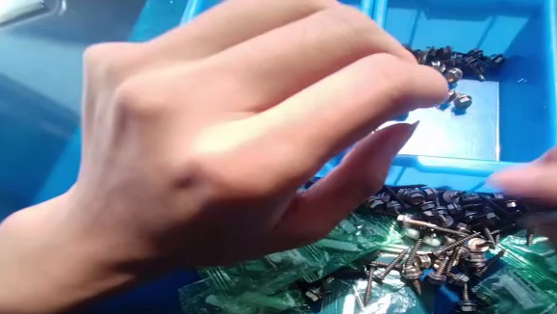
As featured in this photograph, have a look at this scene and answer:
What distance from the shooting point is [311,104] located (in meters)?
0.072

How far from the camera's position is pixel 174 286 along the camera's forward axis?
0.153 m

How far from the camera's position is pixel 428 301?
13.2 centimetres

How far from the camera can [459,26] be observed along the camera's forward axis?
207mm
